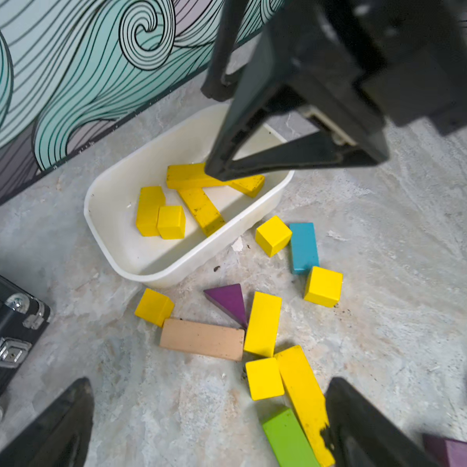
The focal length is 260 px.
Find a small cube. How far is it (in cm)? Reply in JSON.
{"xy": [271, 234], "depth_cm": 30.6}
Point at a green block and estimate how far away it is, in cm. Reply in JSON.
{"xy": [287, 440], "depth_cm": 22.0}
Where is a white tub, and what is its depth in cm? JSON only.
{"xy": [155, 261], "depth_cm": 33.9}
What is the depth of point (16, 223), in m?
0.399
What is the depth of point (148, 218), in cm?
33.8
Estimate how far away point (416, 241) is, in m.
0.311
